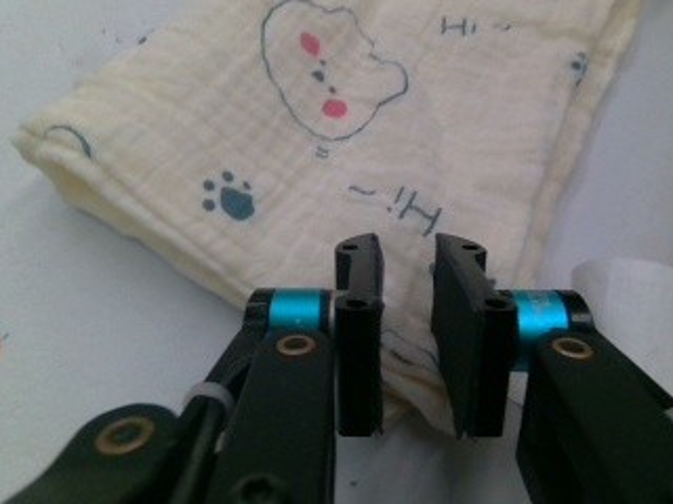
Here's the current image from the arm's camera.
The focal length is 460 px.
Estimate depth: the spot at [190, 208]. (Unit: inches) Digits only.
4.9
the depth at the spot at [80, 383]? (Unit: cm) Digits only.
11.4
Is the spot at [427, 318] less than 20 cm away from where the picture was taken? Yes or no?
Yes.
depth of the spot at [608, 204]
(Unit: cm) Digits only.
13.5
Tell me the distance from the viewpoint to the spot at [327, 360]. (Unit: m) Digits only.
0.067
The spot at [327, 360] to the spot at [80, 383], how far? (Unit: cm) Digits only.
7.9
